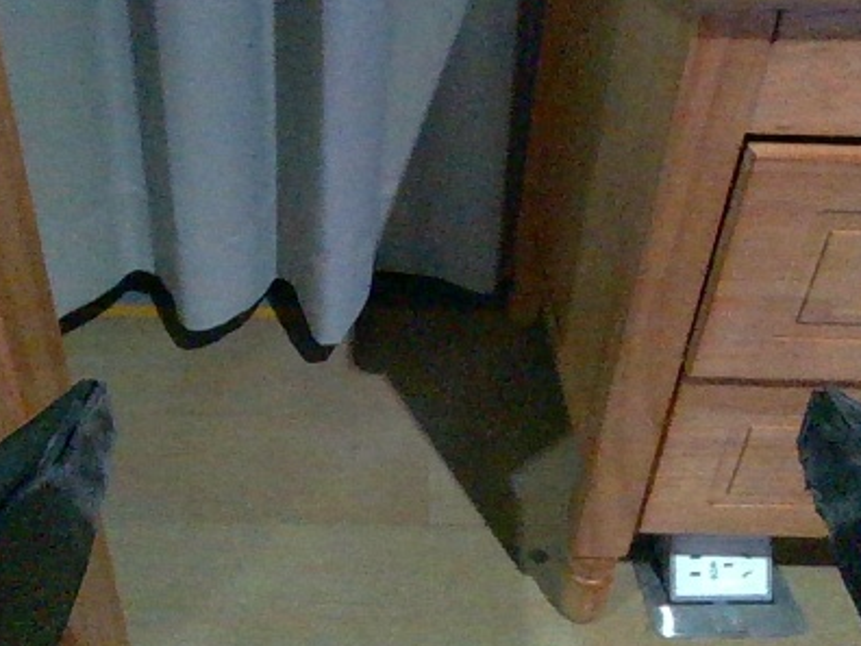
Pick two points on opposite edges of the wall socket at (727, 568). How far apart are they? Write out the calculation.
Actual size ≈ 8.3 cm
Edge pixels: (664, 568), (770, 568)
Size in pixels = 770 − 664 = 106 px
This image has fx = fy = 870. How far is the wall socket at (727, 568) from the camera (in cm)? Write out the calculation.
Distance from the camera = focal length × actual size ÷ size in pixels = 870 × 8.3 ÷ 106 = 68.1 cm
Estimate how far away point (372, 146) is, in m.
0.78
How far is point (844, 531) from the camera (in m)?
0.09
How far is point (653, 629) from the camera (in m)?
0.64
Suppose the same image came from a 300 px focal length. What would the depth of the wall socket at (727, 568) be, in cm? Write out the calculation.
Distance from the camera = focal length × actual size ÷ size in pixels = 300 × 8.3 ÷ 106 = 23.5 cm
